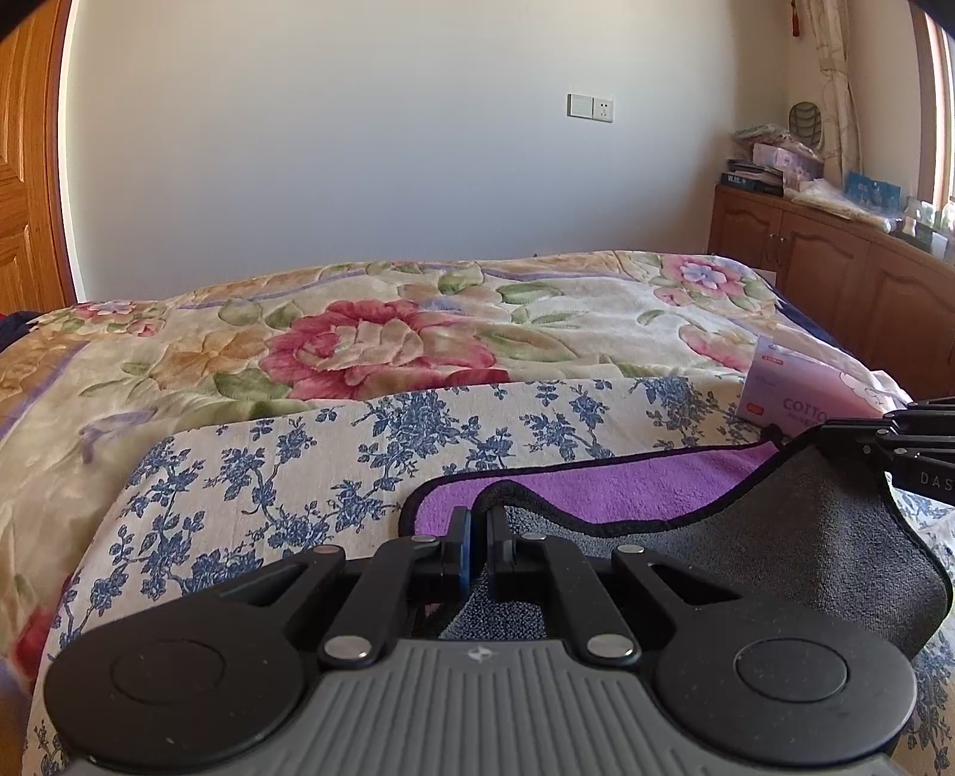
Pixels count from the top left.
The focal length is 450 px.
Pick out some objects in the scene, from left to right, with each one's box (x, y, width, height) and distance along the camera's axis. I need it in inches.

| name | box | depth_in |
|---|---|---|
| floral bedspread | [0, 252, 827, 436] | 18.4 |
| floral bedspread | [23, 371, 930, 405] | 9.1 |
| white wall socket | [568, 94, 46, 28] | 47.6 |
| wooden door | [708, 188, 75, 84] | 52.3 |
| book | [720, 173, 63, 24] | 52.3 |
| pink tissue pack | [737, 337, 168, 99] | 11.6 |
| pink tissue pack | [753, 143, 71, 47] | 43.3 |
| wooden door | [777, 212, 93, 138] | 40.0 |

